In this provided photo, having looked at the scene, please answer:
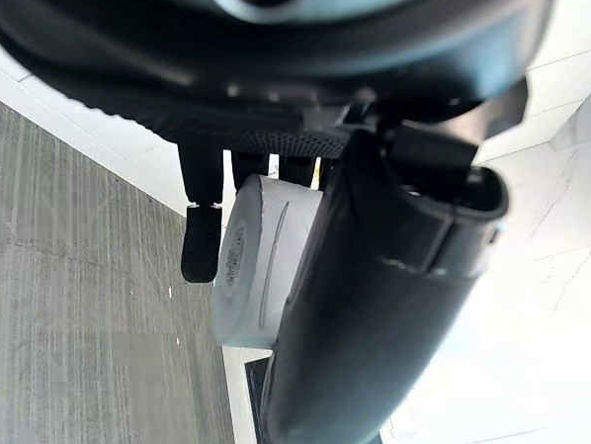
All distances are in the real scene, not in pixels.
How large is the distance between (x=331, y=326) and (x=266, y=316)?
0.132 feet

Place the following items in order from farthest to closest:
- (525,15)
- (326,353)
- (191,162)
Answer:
(191,162), (326,353), (525,15)

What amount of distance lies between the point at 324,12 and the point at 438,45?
1.6 centimetres

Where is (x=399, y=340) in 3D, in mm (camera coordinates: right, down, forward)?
(19, 22, 54)

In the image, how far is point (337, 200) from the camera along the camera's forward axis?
0.054 meters

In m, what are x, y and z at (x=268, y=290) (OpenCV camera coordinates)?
(-0.008, 0.021, 0.092)

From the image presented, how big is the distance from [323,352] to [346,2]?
0.058m

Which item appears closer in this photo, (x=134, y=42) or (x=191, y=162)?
(x=134, y=42)

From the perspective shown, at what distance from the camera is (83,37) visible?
0.043 m

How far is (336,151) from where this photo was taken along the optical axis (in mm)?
85

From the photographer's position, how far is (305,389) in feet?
0.212

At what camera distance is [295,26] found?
42 mm

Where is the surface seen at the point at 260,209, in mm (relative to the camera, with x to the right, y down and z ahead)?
(-12, -4, 99)

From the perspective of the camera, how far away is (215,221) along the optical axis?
0.145 meters

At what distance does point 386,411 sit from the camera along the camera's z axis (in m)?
0.065

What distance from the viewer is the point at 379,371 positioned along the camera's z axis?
0.058 meters

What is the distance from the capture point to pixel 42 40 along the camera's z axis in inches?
1.73

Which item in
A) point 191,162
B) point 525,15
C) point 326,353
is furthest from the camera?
point 191,162

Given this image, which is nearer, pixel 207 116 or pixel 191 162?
pixel 207 116

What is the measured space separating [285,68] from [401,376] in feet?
0.196

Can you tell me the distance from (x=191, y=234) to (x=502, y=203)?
0.410 ft
